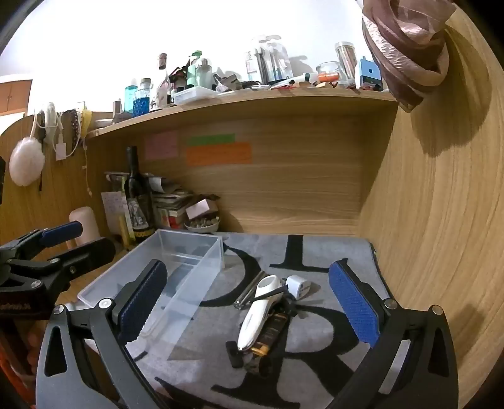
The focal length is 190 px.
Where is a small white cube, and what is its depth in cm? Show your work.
Pixel: (298, 286)
Endpoints: (289, 293), (305, 278)
Size in the image = sqrt((305 - 289)^2 + (293 - 278)^2) = 22 px
True size: about 3.6 cm
Distance = focal length * true size / size in the image = 190 * 3.6 / 22 = 31.1 cm
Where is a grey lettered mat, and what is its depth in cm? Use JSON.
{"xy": [315, 346], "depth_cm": 20.7}
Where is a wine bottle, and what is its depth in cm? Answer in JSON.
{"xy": [137, 195], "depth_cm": 45.0}
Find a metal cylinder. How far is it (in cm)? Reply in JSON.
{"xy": [249, 291], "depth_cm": 32.5}
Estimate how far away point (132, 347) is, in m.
0.197
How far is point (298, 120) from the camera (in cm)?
47.9
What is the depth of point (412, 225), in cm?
22.4
